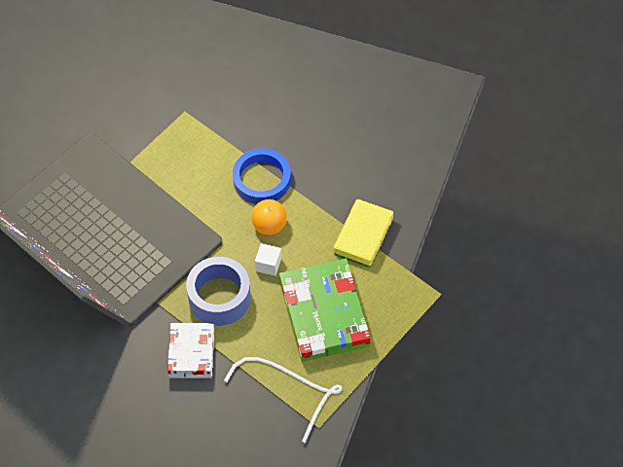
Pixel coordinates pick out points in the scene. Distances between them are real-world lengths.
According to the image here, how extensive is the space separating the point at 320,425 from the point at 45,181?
656 millimetres

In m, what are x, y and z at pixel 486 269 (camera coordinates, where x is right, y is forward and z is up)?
(0.386, 3.548, -0.078)

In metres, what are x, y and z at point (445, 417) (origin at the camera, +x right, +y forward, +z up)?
(0.280, 3.365, -0.386)

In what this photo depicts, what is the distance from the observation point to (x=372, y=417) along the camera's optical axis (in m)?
3.37

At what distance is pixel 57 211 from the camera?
2736 millimetres

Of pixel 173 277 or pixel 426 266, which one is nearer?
pixel 173 277

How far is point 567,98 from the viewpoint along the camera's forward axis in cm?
378.2

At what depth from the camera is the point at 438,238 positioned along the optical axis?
3589mm

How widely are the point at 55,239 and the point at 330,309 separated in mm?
484

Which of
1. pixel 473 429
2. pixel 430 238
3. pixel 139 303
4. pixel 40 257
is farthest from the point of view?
pixel 430 238

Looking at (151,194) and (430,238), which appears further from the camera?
(430,238)

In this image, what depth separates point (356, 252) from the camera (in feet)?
8.77

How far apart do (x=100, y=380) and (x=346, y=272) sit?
0.44 metres

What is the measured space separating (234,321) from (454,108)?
0.57 metres

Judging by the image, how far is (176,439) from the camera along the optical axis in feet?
8.32

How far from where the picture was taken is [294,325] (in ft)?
8.53

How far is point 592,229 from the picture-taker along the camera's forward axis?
3598mm
